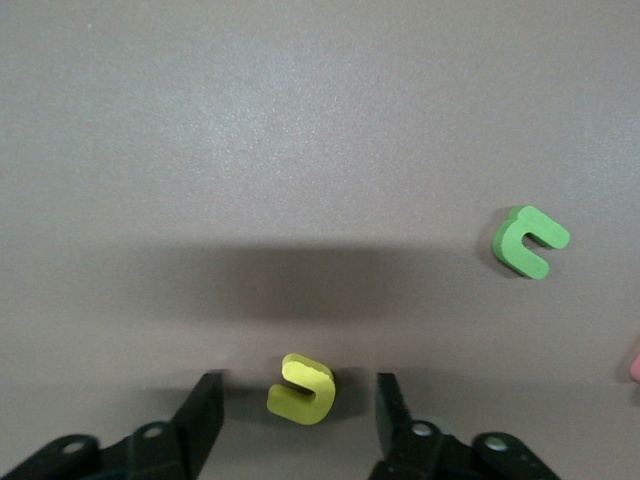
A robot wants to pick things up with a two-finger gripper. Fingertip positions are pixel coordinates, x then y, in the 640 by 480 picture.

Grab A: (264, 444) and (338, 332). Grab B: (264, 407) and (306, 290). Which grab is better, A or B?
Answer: A

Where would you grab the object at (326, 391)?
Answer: [[275, 442], [331, 334]]

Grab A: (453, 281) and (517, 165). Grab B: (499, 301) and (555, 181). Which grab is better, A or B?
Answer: B

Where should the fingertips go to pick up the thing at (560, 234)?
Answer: [[478, 212], [570, 271]]

